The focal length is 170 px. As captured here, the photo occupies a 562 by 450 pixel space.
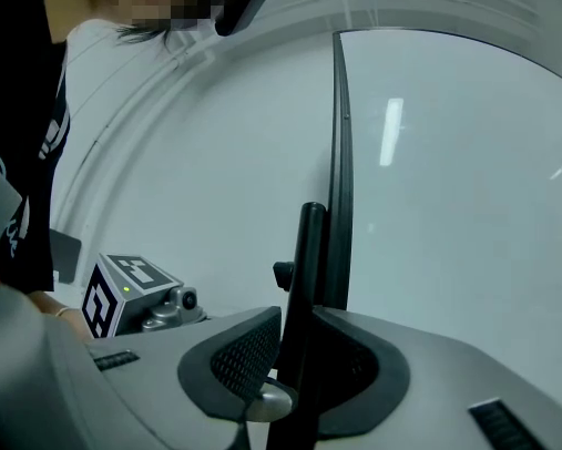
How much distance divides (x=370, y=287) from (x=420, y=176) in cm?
33.8

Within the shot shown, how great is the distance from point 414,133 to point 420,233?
0.346m

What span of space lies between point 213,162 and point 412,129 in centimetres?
79.1

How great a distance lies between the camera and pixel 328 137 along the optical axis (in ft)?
1.644

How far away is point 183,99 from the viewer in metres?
1.062

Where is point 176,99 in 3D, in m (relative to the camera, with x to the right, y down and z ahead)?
(-0.818, -0.947, 1.013)

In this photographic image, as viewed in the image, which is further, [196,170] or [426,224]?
[196,170]

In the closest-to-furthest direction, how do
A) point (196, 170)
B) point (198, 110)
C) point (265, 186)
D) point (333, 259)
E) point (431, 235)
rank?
point (333, 259), point (431, 235), point (265, 186), point (196, 170), point (198, 110)

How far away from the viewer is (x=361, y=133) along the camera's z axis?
0.478m

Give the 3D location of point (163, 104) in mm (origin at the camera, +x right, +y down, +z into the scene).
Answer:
(-841, -826, 913)

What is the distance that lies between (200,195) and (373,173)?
2.079ft

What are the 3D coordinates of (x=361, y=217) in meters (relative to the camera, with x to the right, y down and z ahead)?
(0.206, -0.018, 0.398)

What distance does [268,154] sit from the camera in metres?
0.581

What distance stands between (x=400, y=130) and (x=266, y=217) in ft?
1.734

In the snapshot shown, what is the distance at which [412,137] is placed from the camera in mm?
407

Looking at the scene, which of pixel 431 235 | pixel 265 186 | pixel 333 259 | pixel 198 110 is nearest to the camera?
pixel 333 259

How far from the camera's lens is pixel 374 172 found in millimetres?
422

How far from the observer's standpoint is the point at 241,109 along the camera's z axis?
80.2cm

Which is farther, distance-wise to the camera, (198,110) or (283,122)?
(198,110)

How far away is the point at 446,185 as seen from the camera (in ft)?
1.084

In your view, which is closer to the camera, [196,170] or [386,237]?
[386,237]

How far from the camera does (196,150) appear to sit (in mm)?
803

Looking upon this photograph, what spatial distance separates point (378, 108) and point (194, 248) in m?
0.852
